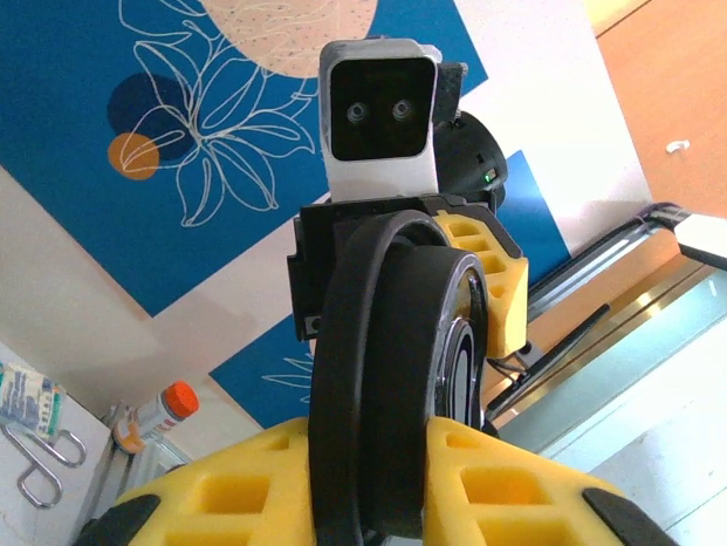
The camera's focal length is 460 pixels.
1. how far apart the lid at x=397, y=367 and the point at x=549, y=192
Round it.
It comes to 0.78 metres.
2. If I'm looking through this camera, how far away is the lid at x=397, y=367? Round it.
It's roughly 0.09 metres from the lens.
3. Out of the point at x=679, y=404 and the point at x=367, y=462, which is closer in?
The point at x=367, y=462 is closer to the camera.
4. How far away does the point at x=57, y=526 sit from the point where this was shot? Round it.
It's roughly 0.47 metres from the lens.
